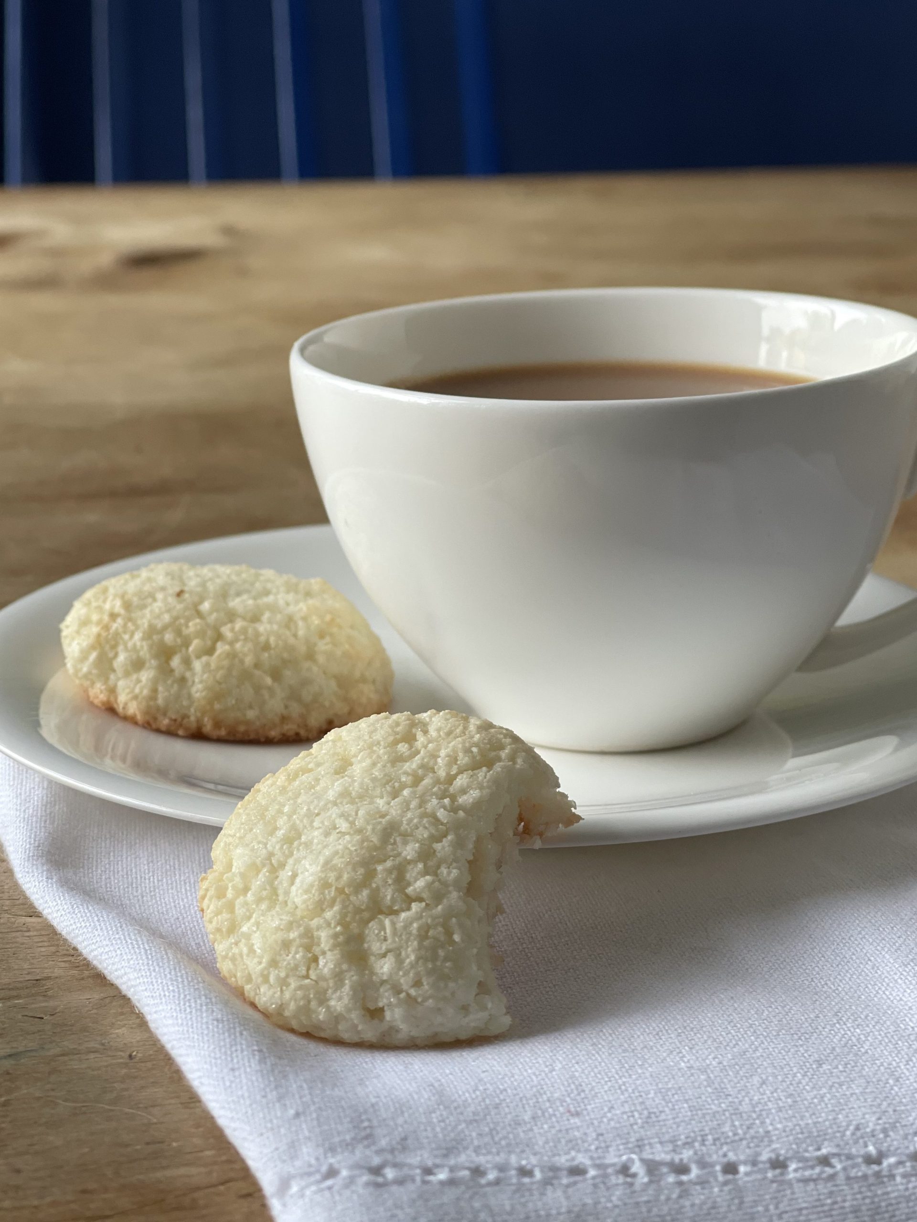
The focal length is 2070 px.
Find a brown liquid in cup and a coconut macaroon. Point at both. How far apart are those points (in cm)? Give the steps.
Brown liquid in cup: at (601, 383), depth ~ 37.7 cm
Coconut macaroon: at (379, 878), depth ~ 26.0 cm
Gap across the image ~ 8.3 cm
Depth gap = 37.7 - 26.0 = 11.7 cm
Straight-line distance = sqrt(gap across the image**2 + depth gap**2) = sqrt(8.3**2 + 11.7**2) = 14.3 cm
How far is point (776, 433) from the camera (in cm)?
30.6
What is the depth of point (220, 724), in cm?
32.5
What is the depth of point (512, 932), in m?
0.283
